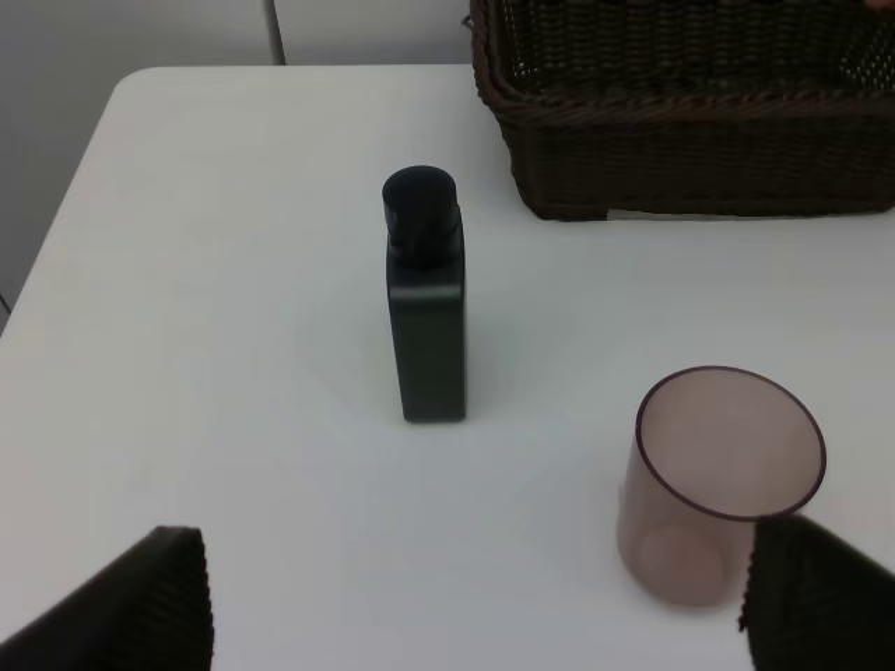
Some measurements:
### What are the components, in mm, of the vector that starts at the fingertips and ends at the mauve cup? Use camera axes x forward, y right, z down.
(228, 110, 16)

